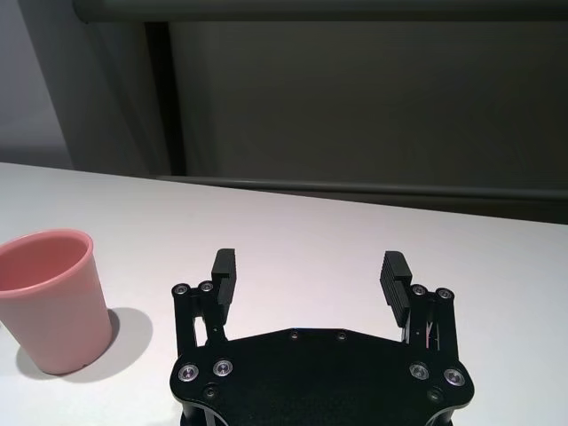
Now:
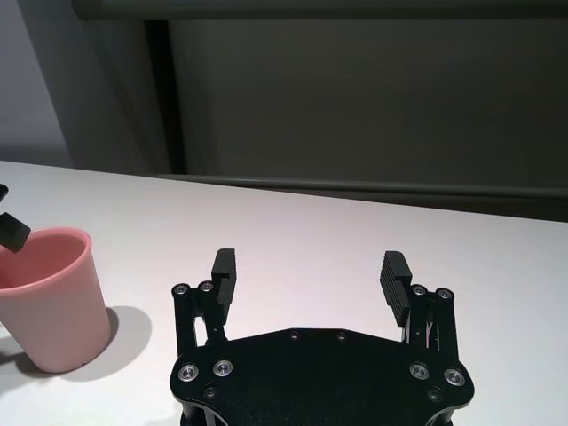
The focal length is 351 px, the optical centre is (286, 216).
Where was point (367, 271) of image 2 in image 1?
[367, 273]
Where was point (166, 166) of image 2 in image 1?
[166, 168]
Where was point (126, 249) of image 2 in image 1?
[126, 251]
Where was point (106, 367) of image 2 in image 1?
[108, 369]
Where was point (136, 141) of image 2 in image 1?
[135, 143]
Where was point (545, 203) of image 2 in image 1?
[543, 205]
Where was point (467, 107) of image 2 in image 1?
[465, 109]
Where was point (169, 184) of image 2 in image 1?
[169, 185]
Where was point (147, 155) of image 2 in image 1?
[147, 157]
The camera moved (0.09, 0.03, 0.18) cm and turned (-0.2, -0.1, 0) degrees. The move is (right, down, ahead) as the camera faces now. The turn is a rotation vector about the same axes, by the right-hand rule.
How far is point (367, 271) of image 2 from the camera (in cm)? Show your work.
Same point in image 1: (367, 273)
Lens distortion: small
With the camera's turn undone = (367, 273) rotated by (0.2, 0.1, 0) degrees = (368, 272)
Disparity in x = 368 - 367 = 1 px, too small to triangulate
Depth by eye: about 33.6 cm
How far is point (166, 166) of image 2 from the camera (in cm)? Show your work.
Same point in image 1: (166, 168)
Lens distortion: small
With the camera's turn undone = (166, 168) rotated by (0.2, 0.1, 0) degrees = (167, 167)
Disparity in x = 167 - 166 = 1 px, too small to triangulate
Depth by eye: about 101.6 cm
